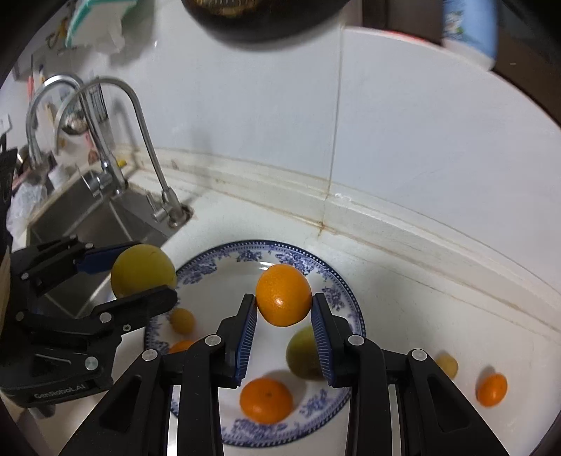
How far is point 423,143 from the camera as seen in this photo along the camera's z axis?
0.538 ft

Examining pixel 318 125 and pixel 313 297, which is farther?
pixel 318 125

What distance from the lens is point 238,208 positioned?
0.323 metres

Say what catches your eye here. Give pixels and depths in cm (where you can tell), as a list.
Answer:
- green fruit (302, 354): 14.3 cm
- pear (142, 270): 11.9 cm
- small yellow fruit (182, 319): 18.4 cm
- small mandarin (492, 389)

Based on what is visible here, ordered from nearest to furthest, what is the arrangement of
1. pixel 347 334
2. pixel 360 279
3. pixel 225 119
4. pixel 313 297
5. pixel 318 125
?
pixel 347 334, pixel 313 297, pixel 318 125, pixel 360 279, pixel 225 119

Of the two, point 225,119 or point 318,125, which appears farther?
point 225,119

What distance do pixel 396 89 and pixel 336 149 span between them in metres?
0.098

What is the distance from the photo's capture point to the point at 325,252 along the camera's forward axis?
0.263 meters

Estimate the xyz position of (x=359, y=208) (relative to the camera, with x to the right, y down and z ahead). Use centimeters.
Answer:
(9.3, -4.0, 25.1)

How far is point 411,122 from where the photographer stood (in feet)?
0.515

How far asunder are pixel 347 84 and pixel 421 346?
276mm

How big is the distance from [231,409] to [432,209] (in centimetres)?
28.9

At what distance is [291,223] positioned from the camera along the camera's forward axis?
29.8cm

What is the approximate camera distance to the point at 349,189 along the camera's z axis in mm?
250

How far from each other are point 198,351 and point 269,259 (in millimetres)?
178

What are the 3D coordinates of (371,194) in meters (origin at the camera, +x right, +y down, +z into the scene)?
(0.104, -0.055, 0.238)

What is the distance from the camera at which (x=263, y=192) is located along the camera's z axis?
307 millimetres

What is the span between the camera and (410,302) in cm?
21.1
